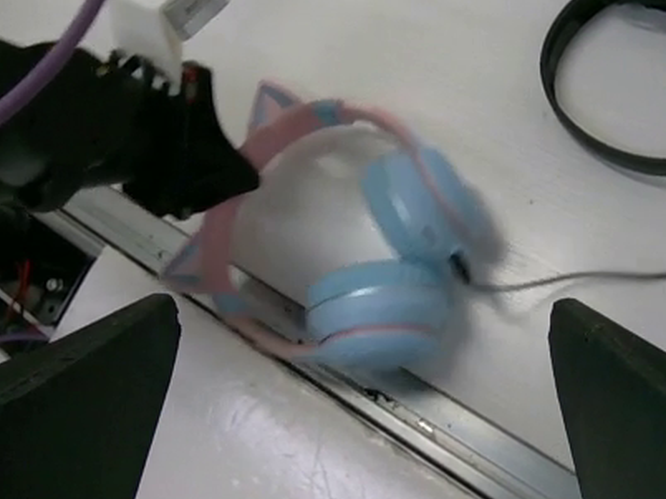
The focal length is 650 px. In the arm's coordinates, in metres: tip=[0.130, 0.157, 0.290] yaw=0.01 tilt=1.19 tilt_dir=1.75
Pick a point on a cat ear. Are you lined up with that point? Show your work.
Cat ear: pixel (274, 98)
Where the gripper would land if lowered straight down: (545, 379)
Gap right in the image ≈ -0.190 m
Gap up in the image ≈ 0.211 m
Image right, in the arm's axes = (cos(yaw), sin(yaw)) = (cos(0.01), sin(0.01)) = (1.000, 0.010)
Image up, in the arm's axes = (-sin(yaw), cos(yaw)) = (-0.010, 1.000)
Move = gap right × image right + gap up × image up = -0.190 × (1.000, 0.010) + 0.211 × (-0.010, 1.000) = (-0.192, 0.209) m
Target = tip + move = (0.130, 0.157) + (-0.192, 0.209) = (-0.062, 0.366) m
Distance to move = √((-0.192)² + 0.209²) = 0.284 m
Lined up (within 0.02 m)? 0.284 ≥ 0.02, so no
